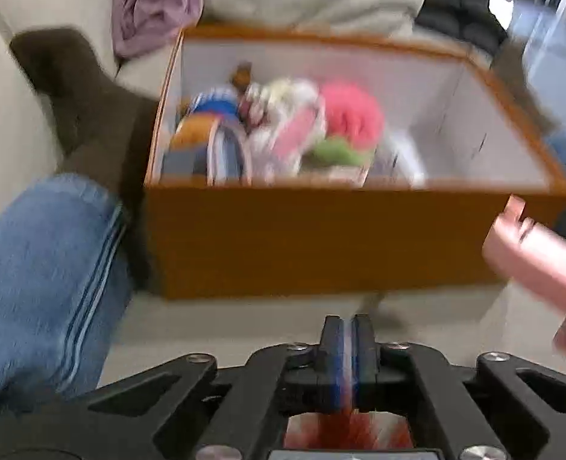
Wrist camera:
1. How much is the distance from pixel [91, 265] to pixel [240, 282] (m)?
0.106 meters
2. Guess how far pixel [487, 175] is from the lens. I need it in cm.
39.7 centimeters
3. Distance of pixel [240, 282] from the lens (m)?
0.316 meters
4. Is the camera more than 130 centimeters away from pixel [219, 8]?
No
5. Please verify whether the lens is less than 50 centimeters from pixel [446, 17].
No
